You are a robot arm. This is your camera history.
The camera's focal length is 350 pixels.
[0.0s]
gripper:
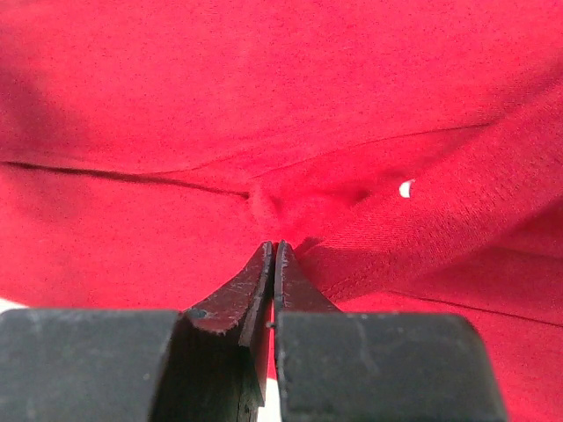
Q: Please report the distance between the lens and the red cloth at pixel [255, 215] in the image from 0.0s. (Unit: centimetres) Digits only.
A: 18.8
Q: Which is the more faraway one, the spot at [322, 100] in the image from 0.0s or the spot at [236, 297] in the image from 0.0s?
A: spot at [322, 100] in the image from 0.0s
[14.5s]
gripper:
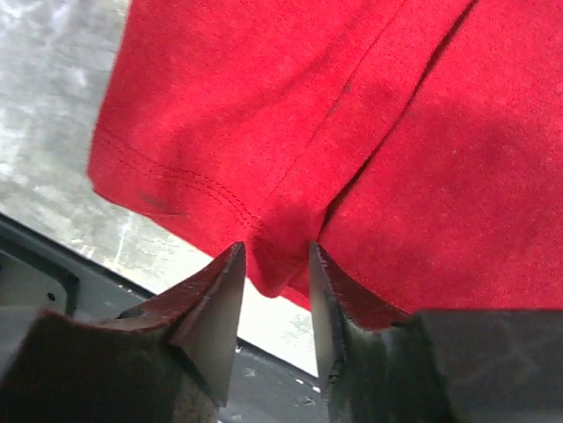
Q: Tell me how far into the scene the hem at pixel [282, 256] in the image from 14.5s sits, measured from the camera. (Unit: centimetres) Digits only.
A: 16.2
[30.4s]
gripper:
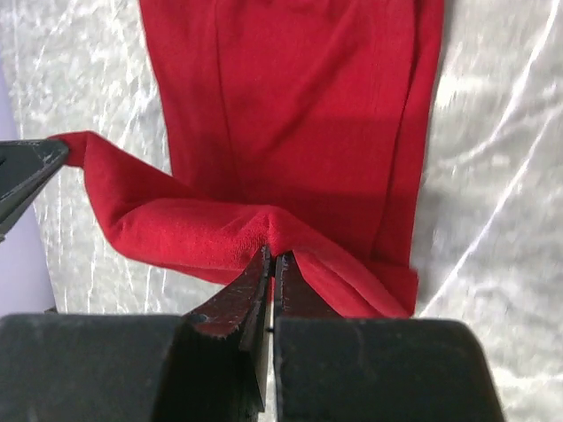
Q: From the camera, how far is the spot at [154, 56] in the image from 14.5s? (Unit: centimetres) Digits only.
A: 14.3
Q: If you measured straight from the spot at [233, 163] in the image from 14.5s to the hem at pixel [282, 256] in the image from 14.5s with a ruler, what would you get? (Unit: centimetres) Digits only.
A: 4.8
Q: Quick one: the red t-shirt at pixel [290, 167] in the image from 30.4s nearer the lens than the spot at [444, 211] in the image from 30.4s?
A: Nope.
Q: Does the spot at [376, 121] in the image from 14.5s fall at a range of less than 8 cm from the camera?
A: Nope.
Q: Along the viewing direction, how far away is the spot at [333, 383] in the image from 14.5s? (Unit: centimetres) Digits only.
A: 7.2
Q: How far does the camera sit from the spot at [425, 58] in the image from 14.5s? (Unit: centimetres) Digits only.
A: 12.4
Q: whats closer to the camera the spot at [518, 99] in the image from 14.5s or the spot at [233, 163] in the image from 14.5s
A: spot at [518, 99] in the image from 14.5s
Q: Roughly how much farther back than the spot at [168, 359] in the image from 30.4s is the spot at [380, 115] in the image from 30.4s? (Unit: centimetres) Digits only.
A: 19.0
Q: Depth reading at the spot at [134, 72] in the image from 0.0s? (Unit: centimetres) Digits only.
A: 21.0
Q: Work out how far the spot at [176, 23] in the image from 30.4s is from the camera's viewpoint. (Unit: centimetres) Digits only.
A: 30.3
